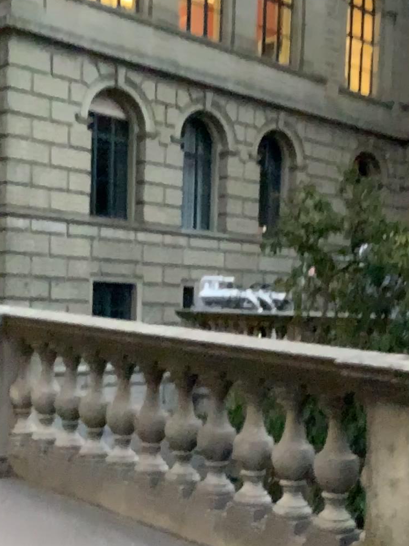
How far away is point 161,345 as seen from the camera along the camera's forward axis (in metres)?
4.62

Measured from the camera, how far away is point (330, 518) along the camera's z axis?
3882 millimetres

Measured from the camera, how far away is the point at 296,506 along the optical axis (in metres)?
4.00

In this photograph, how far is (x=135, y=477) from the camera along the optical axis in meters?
4.76

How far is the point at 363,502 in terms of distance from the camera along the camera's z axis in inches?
149

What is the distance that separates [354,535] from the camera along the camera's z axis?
3.82 meters

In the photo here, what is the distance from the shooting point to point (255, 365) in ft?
13.7
